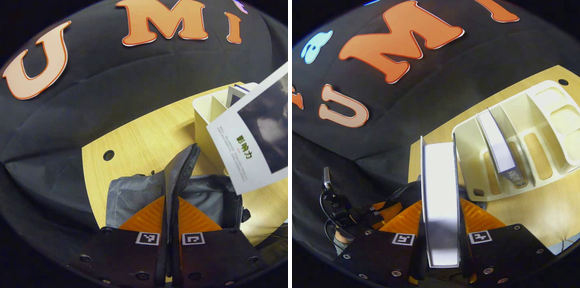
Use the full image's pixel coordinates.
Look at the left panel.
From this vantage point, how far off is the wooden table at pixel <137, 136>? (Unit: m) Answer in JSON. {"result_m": 0.560}
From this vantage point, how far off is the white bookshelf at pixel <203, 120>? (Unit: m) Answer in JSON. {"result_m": 0.299}
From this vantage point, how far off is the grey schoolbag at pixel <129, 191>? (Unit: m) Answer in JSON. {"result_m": 0.371}
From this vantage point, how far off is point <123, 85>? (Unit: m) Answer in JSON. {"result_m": 0.441}
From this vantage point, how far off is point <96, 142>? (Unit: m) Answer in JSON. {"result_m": 0.613}
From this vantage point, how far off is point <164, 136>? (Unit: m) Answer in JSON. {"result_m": 0.514}
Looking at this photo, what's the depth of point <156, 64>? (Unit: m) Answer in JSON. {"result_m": 0.403}
